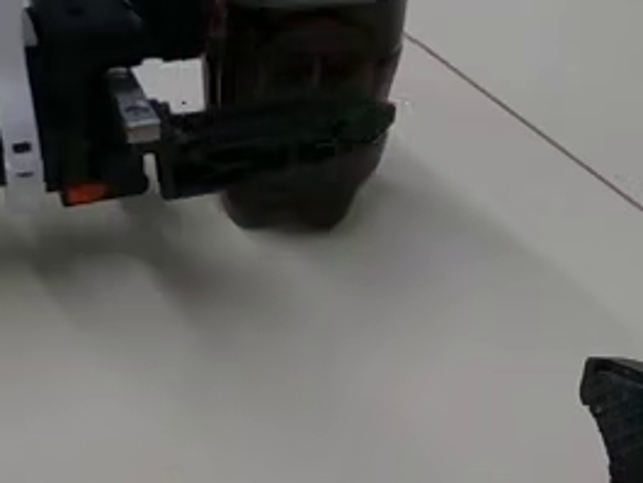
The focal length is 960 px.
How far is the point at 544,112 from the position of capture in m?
0.424

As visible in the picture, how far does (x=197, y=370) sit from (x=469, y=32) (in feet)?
0.873

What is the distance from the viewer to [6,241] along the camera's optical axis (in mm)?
318

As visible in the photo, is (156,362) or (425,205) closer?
(156,362)

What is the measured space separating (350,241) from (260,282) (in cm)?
4.0

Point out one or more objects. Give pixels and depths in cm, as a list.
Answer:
- bottle (311,30): 29.5 cm

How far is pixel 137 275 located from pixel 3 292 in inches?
1.72

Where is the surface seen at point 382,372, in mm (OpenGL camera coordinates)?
(17, -39, -288)

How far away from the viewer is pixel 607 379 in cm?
10.4

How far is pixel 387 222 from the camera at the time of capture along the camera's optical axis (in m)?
0.349

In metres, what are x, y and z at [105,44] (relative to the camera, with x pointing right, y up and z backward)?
(-0.062, 0.057, -0.275)

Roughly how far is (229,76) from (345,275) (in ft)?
0.248

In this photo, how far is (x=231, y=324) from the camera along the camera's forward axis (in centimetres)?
29.8

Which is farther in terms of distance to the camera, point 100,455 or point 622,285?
point 622,285

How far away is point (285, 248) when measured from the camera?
33.1cm

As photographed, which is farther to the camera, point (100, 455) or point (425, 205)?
point (425, 205)

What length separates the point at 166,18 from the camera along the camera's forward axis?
0.306 metres

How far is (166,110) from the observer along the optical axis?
11.11 inches
